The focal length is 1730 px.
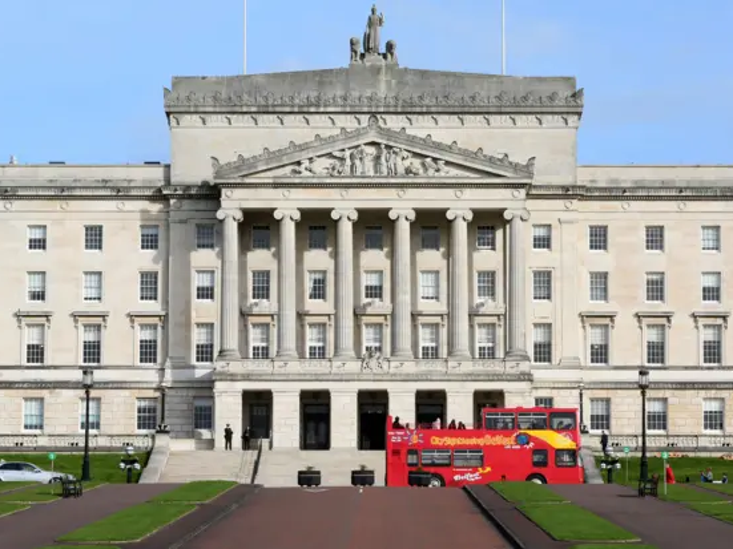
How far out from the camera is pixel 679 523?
68.0 metres

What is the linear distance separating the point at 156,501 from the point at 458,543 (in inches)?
908

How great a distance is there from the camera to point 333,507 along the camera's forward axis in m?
77.1

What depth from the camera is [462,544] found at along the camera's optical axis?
58.8 meters

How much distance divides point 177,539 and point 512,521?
46.2 feet

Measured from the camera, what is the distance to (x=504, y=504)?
76.3m

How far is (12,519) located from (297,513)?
1176 centimetres

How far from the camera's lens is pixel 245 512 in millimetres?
73811

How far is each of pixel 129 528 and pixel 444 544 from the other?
12.1 metres

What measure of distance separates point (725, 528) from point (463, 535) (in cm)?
1052

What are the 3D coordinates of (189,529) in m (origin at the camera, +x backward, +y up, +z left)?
(-63.34, -9.33, 6.47)

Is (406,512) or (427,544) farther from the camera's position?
(406,512)

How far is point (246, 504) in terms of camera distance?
260ft

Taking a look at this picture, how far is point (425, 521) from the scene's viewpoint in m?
68.1

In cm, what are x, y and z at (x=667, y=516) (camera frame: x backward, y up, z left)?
(-7132, -996, -1237)

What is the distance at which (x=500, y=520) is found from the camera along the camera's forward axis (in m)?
66.9

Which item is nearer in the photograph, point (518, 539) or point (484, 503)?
point (518, 539)

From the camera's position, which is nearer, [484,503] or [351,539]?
[351,539]

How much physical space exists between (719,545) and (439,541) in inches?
372

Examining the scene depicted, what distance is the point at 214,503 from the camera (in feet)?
254

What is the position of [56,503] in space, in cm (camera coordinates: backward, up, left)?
(-7962, -1051, 1424)
